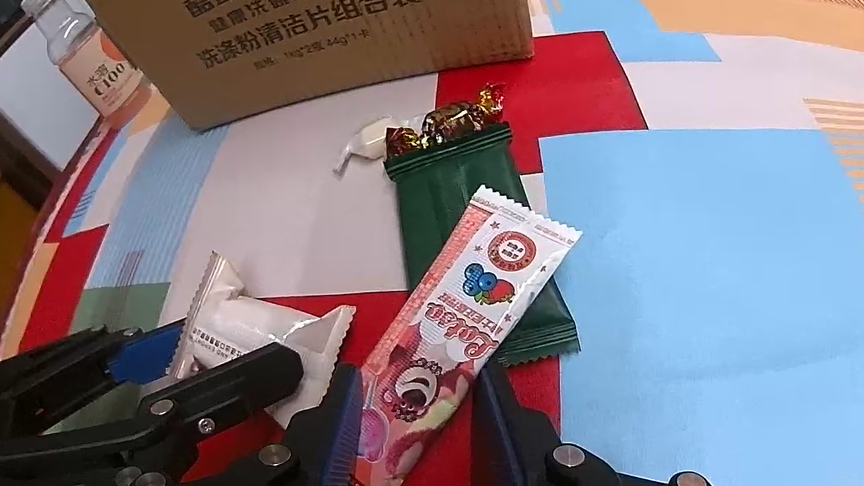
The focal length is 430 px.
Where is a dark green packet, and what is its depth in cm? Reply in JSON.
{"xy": [435, 180], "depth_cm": 16.1}
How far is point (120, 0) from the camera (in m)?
0.160
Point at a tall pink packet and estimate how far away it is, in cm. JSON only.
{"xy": [504, 251], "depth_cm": 12.0}
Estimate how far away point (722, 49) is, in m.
0.167
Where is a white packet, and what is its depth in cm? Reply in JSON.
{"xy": [224, 326], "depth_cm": 13.7}
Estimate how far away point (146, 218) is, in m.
0.242
